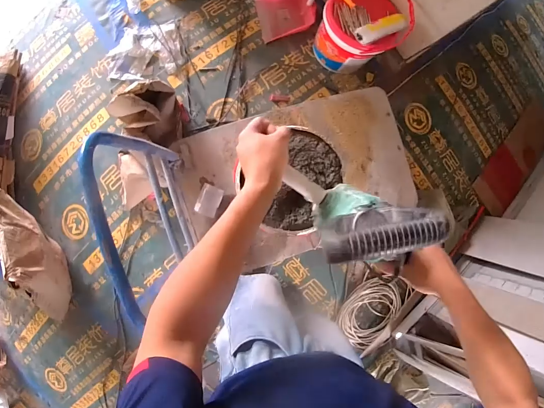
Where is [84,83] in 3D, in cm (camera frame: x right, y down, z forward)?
(-95.5, -57.3, 128.0)

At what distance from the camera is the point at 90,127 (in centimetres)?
128.6

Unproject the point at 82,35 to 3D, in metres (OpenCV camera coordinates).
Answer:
(-1.053, -0.864, 1.276)

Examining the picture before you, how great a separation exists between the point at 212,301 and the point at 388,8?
1.28 metres

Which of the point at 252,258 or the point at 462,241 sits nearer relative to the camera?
the point at 252,258

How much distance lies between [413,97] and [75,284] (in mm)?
1931

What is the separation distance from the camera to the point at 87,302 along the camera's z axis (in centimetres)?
131.5

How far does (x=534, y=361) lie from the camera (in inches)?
27.44

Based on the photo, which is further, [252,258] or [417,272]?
[252,258]

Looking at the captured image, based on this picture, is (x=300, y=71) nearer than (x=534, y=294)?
No

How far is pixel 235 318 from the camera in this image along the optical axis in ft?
2.26

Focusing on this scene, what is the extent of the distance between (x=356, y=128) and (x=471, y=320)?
3.214ft

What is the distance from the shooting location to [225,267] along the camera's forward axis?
0.39 metres

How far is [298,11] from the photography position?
1330 millimetres

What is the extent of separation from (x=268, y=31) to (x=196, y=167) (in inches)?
28.82

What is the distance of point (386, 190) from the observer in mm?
1262

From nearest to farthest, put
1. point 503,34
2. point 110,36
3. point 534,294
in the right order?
1. point 534,294
2. point 110,36
3. point 503,34

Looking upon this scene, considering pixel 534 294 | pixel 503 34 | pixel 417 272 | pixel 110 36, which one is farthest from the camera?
pixel 503 34

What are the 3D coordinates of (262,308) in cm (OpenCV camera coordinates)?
(-2.6, 23.7, 69.2)

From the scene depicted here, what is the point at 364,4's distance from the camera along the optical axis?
1.04 m

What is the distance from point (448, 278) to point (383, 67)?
1.25 meters

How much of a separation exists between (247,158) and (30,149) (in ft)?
4.73

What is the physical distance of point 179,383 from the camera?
10.41 inches
